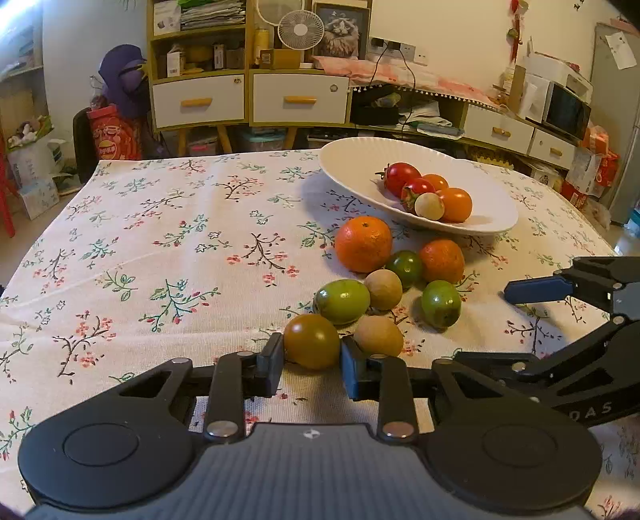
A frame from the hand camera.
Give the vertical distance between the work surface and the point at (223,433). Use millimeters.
79

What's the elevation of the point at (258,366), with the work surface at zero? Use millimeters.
44

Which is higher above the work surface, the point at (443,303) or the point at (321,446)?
point at (321,446)

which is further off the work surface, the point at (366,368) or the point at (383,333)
point at (366,368)

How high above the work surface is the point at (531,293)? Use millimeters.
22

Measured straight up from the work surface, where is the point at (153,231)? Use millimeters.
0

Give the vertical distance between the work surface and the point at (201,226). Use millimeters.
0

